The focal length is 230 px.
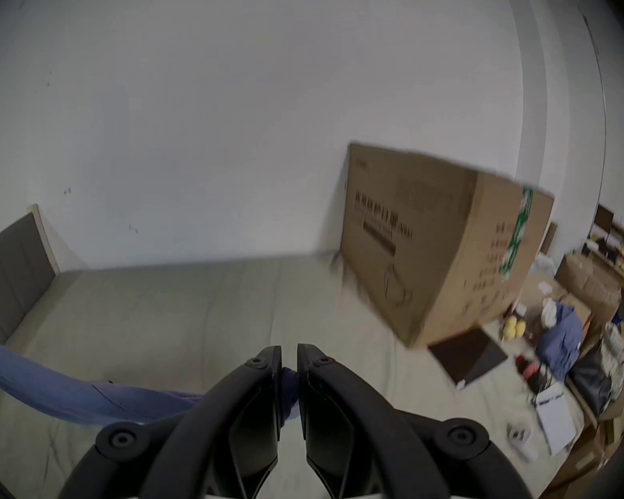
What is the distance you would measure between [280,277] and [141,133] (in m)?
0.74

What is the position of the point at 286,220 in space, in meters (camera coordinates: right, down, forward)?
(-0.105, -0.120, 0.916)

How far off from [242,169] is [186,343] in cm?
60.7

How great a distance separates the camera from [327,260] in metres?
0.94

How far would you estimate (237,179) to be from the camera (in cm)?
77.7

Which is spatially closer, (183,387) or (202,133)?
(183,387)

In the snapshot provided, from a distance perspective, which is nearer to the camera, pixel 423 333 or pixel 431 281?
pixel 431 281

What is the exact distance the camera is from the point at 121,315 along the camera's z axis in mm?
525

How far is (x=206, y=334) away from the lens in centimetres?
53.5

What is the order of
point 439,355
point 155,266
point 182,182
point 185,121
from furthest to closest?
point 155,266 → point 182,182 → point 185,121 → point 439,355

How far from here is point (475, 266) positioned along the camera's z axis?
17.53 inches

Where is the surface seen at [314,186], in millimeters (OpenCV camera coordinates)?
(11, -252, 884)

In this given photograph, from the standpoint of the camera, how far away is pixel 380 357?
1.700 feet

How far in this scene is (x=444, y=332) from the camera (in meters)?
0.55

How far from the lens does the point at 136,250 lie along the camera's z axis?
754 mm

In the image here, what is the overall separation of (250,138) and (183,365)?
2.421 feet

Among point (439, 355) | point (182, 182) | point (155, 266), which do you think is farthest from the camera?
point (155, 266)

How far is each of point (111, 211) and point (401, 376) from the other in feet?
3.69

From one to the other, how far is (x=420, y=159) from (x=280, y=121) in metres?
0.53

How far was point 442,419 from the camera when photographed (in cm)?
35.4

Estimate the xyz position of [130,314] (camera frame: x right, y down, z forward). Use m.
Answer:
(-0.567, 0.206, 0.542)

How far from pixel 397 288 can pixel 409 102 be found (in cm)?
82.2

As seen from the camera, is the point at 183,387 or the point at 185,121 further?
the point at 185,121
